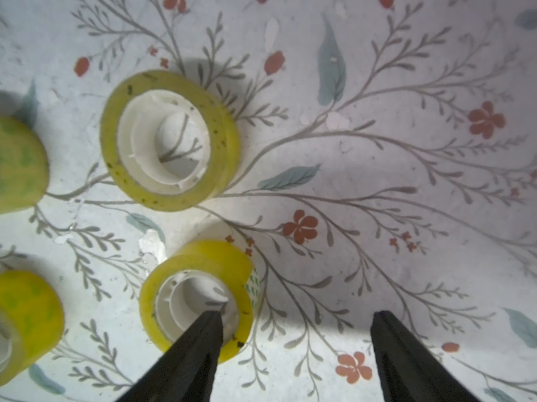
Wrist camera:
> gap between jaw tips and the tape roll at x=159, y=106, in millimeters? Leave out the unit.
100
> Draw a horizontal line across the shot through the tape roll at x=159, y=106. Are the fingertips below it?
yes
